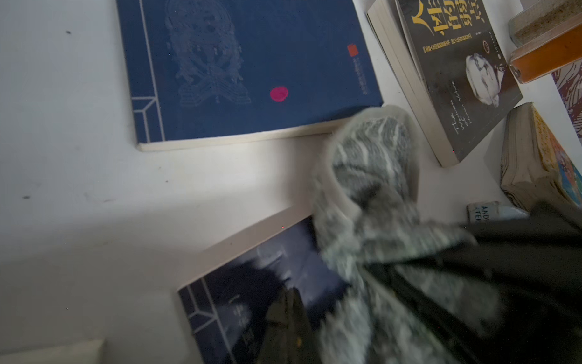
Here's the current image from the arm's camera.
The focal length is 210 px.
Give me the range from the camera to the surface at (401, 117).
~121 millimeters

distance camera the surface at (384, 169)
~115 millimeters

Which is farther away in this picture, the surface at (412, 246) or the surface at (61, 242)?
The surface at (412, 246)

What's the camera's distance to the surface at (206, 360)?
~83 millimeters

